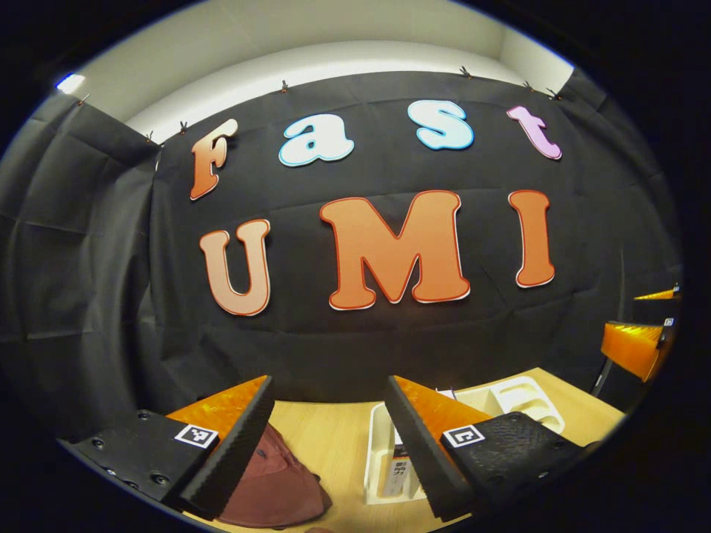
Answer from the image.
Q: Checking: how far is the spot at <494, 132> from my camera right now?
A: about 51.1 cm
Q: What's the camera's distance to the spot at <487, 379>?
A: about 64.8 cm
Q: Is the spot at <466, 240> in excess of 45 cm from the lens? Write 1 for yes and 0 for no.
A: 1
